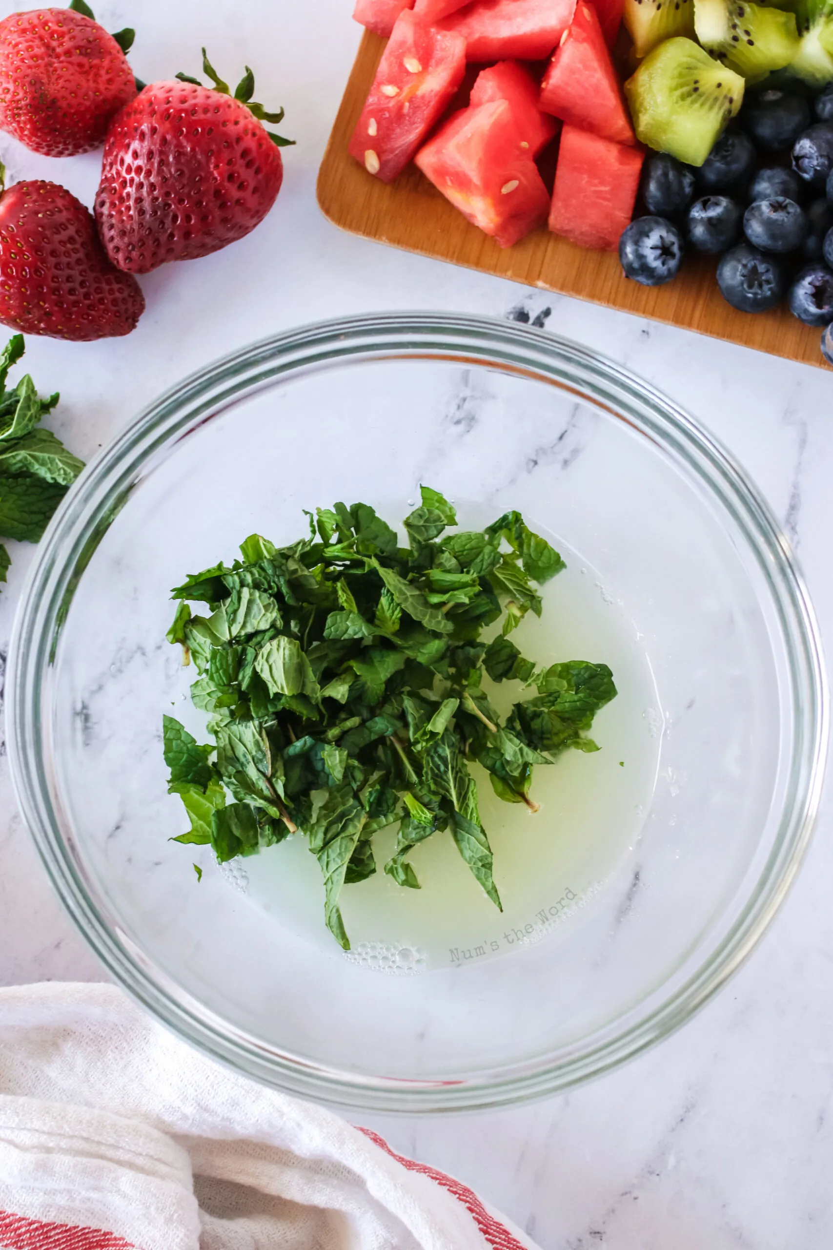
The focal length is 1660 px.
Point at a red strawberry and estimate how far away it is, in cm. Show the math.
Location: (185, 173)
Edges: (110, 258), (253, 78)
Size in pixels = sqrt((253 - 110)^2 + (258 - 78)^2) = 230 px
Real size ≈ 5.2 cm
Distance from the camera = focal length * real size / size in pixels = 1660 * 5.2 / 230 = 37.5 cm
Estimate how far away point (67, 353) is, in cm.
40.4
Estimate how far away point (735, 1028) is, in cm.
39.4
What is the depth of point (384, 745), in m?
0.36
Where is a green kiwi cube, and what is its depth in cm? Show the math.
Location: (682, 99)
Edges: (681, 39), (687, 164)
Size in pixels = sqrt((687 - 681)^2 + (164 - 39)^2) = 125 px
Real size ≈ 2.8 cm
Distance from the camera = focal length * real size / size in pixels = 1660 * 2.8 / 125 = 37.2 cm
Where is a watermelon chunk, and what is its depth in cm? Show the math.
Location: (407, 95)
Edges: (371, 173), (437, 30)
Size in pixels = sqrt((437 - 371)^2 + (173 - 30)^2) = 157 px
Real size ≈ 3.7 cm
Distance from the camera = focal length * real size / size in pixels = 1660 * 3.7 / 157 = 39.1 cm
